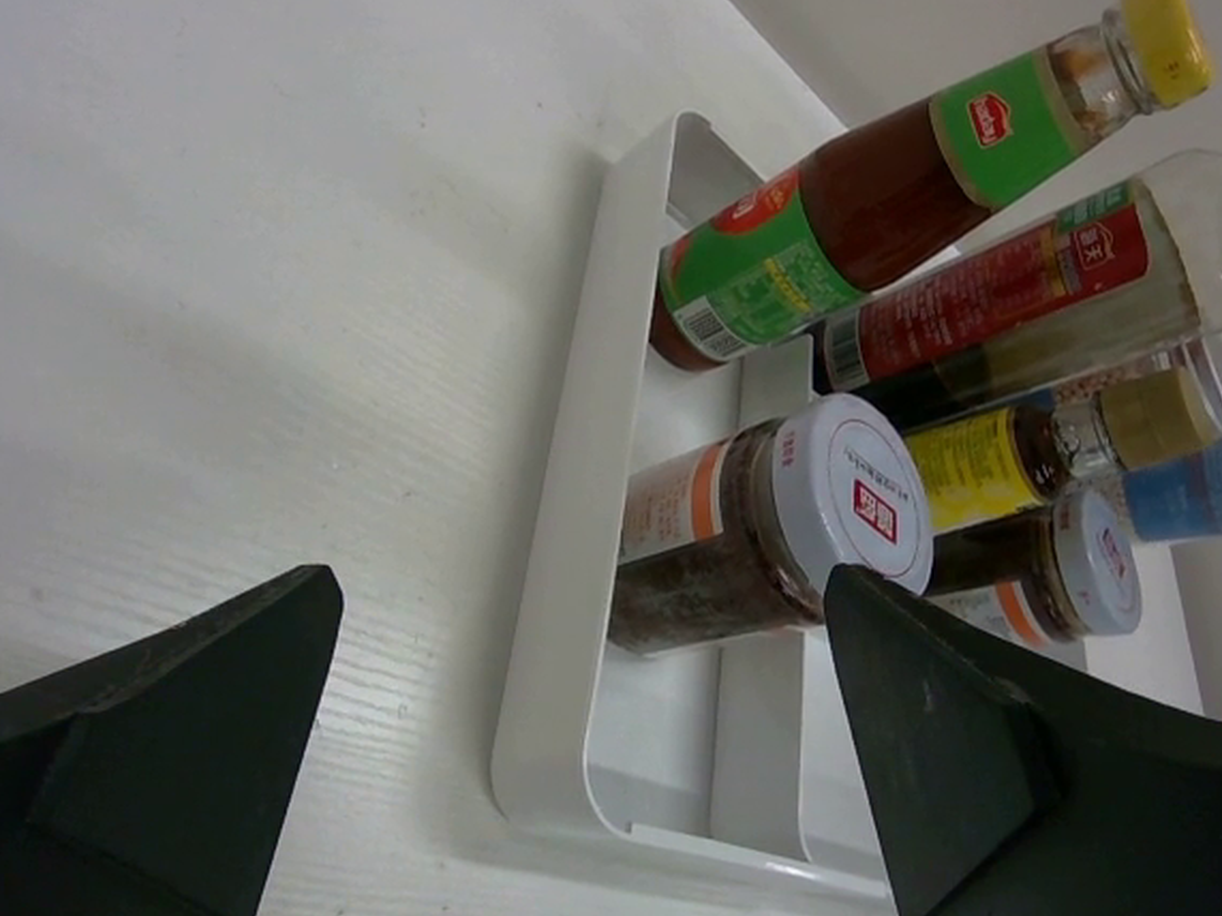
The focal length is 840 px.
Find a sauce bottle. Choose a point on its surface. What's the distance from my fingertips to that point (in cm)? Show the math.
Where the fingertips would meet: at (578, 584), depth ≈ 14.9 cm
Sauce bottle: at (884, 195), depth ≈ 26.0 cm
Forward = object depth − fingertip depth = 26.0 − 14.9 = 11.1 cm
Right of the fingertips ≈ 9.2 cm
Down from the fingertips ≈ -10.9 cm
Total distance = √(forward² + right² + down²) = √(11.1² + 9.2² + (-10.9)²) = 18.1 cm
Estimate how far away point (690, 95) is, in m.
0.414
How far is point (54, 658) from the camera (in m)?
0.174
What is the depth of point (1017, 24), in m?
0.498
